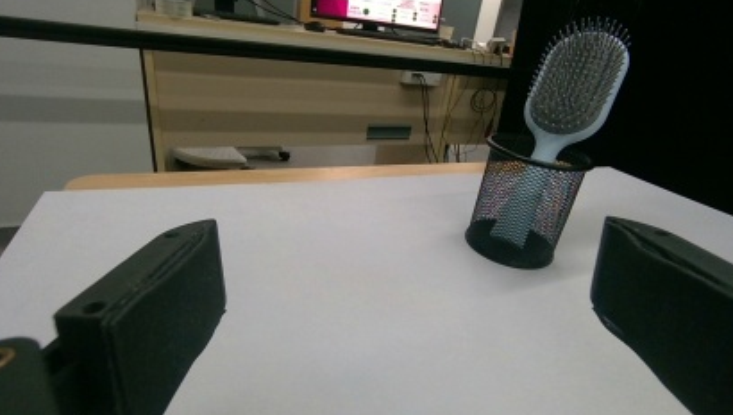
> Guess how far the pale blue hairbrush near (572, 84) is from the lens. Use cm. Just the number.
34.1
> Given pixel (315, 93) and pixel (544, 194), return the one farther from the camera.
pixel (315, 93)
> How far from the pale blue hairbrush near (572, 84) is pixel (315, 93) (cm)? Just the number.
123.3
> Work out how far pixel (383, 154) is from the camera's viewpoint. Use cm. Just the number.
217.0
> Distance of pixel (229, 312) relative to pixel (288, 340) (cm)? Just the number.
4.5
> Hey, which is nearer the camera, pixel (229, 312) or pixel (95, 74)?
pixel (229, 312)
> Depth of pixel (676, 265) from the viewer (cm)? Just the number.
7.0
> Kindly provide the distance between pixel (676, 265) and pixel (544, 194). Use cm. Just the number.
25.3
